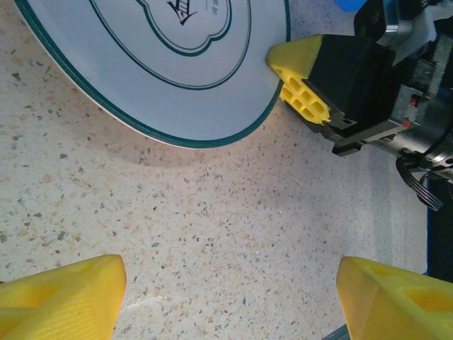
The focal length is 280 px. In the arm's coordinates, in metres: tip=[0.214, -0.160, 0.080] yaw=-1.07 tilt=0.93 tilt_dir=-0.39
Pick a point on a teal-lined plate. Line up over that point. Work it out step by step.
Teal-lined plate: pixel (177, 69)
Spot straight below the gripper: (133, 240)
Gap right in the picture ≈ 0.020 m
Gap up in the picture ≈ 0.094 m
Picture right, in the arm's axes = (cos(yaw), sin(yaw)) = (cos(-1.07), sin(-1.07)) = (0.480, -0.877)
Picture up, in the arm's axes = (-sin(yaw), cos(yaw)) = (0.877, 0.480)
Move = gap right × picture right + gap up × picture up = 0.020 × (0.480, -0.877) + 0.094 × (0.877, 0.480) = (0.092, 0.028) m
New position = tip + move = (0.214, -0.160) + (0.092, 0.028) = (0.306, -0.132) m
Length of the move = √(0.092² + 0.028²) = 0.096 m
Already lined up (within 0.02 m)? 0.096 ≥ 0.02, so no
